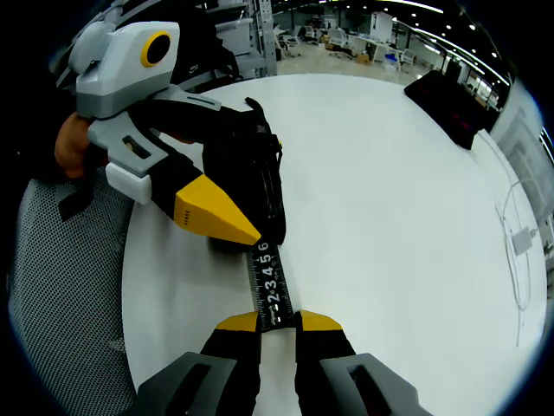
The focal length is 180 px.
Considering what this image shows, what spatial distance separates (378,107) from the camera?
0.241 meters

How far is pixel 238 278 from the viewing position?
140 mm

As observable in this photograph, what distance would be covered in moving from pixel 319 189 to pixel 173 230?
0.150m

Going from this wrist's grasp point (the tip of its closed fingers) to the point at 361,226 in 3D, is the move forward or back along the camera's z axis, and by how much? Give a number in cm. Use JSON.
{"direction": "forward", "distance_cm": 2.5}

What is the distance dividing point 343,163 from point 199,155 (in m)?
0.187

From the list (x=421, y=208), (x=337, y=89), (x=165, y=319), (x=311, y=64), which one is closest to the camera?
(x=165, y=319)

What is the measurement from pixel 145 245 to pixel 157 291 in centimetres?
5.3

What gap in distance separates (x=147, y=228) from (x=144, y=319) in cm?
9.8

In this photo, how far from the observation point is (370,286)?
127 mm

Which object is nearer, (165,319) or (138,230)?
(165,319)

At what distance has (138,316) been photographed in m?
0.123

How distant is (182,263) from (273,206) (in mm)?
99

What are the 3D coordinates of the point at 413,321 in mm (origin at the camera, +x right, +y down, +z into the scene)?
(117, 87, 108)

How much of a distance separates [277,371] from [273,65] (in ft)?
3.440

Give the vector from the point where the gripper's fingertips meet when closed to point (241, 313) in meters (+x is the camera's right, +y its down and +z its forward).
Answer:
(-0.032, 0.009, 0.001)

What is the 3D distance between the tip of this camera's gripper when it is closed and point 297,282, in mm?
21

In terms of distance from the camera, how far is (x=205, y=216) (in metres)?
0.094

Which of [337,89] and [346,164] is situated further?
[337,89]

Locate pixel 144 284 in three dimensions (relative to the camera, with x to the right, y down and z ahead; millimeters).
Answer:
(-131, 63, 138)

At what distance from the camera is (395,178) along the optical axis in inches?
6.74

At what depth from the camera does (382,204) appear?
15.9 cm

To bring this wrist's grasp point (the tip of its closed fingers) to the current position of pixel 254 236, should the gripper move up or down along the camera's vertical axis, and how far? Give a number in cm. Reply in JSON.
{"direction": "up", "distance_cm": 5.3}

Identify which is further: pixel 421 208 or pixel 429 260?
pixel 421 208

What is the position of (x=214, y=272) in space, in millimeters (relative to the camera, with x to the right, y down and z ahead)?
(-53, 43, 143)

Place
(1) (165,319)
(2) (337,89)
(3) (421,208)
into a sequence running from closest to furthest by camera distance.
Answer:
(1) (165,319) < (3) (421,208) < (2) (337,89)

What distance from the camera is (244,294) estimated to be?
0.133 meters

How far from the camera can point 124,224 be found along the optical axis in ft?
0.588
